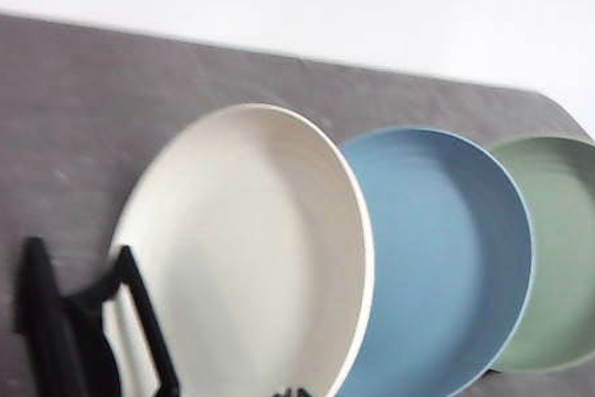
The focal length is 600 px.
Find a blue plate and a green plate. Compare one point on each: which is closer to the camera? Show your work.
Blue plate: pixel (447, 208), depth ~ 41.6 cm
Green plate: pixel (589, 204), depth ~ 49.5 cm
Compare the depths: 41.6 < 49.5
Answer: blue plate
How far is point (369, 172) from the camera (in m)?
0.450
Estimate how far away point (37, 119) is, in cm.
51.4
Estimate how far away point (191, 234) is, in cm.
39.1
